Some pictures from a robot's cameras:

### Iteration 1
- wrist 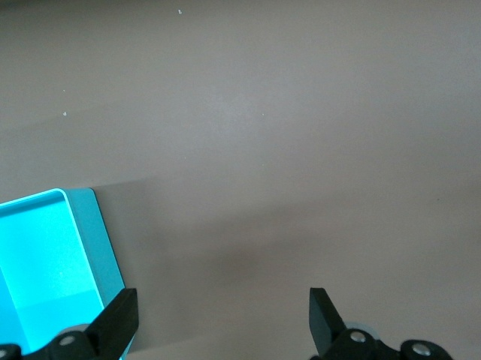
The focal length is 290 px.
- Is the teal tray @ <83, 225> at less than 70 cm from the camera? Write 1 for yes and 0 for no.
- 1

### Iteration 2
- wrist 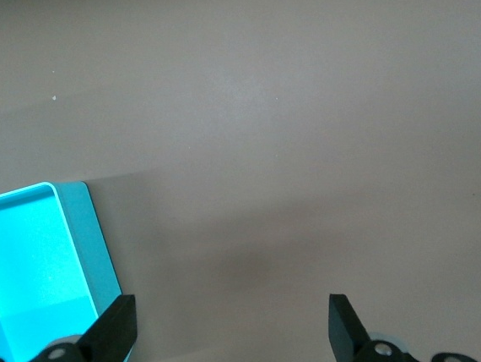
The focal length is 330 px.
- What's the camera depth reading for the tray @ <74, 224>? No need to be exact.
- The tray @ <74, 224> sits about 49 cm away.
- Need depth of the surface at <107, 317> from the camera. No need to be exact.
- I'd estimate 13 cm.

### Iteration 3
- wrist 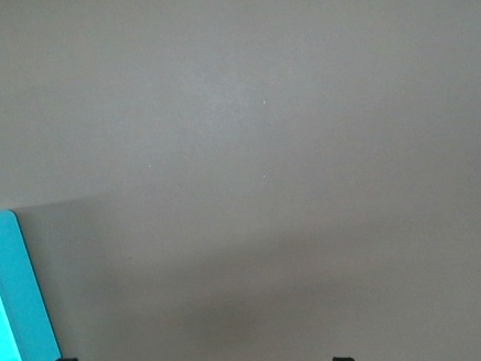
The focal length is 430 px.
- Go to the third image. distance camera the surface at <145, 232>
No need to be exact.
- Roughly 55 cm from the viewpoint.

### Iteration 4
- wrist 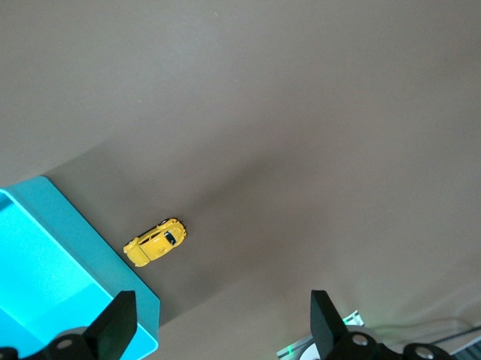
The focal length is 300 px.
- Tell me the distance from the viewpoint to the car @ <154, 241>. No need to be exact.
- Depth: 47 cm.
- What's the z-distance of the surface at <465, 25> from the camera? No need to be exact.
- Depth: 46 cm.
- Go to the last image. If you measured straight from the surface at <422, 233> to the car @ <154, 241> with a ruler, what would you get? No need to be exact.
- Somewhere around 50 cm.
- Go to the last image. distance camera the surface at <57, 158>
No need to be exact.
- Close to 45 cm.
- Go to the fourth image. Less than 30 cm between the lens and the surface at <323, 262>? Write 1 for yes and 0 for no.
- 0
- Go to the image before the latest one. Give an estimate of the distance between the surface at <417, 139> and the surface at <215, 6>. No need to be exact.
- approx 30 cm
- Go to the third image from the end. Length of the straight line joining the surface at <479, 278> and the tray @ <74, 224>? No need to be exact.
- The distance is about 68 cm.
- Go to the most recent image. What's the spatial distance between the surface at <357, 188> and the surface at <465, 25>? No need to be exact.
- Straight line: 30 cm.
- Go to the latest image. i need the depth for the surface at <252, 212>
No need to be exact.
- Around 51 cm.
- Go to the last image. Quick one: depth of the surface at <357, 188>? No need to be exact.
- 52 cm.
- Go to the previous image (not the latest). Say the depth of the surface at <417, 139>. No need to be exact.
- Approximately 55 cm.
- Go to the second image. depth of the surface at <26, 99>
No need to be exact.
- Somewhere near 55 cm.
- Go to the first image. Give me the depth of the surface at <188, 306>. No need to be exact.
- Roughly 58 cm.
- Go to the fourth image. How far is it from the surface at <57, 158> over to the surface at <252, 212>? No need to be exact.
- About 32 cm.
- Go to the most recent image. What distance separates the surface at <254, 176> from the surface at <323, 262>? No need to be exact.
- Approximately 23 cm.
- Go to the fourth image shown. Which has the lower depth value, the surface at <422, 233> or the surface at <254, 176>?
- The surface at <254, 176> is in front.
